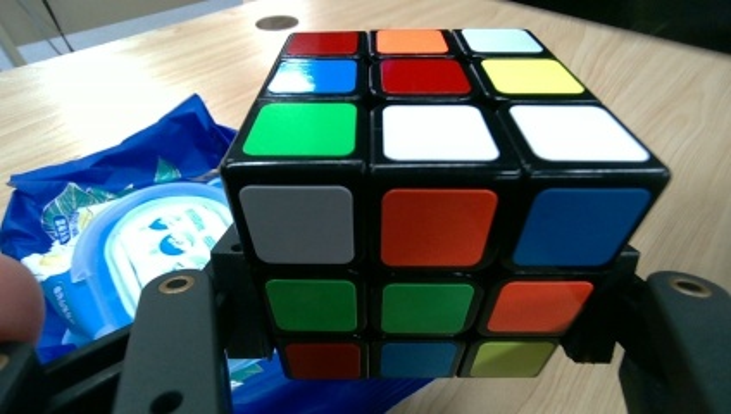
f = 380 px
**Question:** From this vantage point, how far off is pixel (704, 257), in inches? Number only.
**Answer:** 7.8

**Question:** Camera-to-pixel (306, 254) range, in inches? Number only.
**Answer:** 2.6

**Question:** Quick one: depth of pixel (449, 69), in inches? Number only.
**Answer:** 3.1

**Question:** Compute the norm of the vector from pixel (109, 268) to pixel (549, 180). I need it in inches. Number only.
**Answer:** 6.6

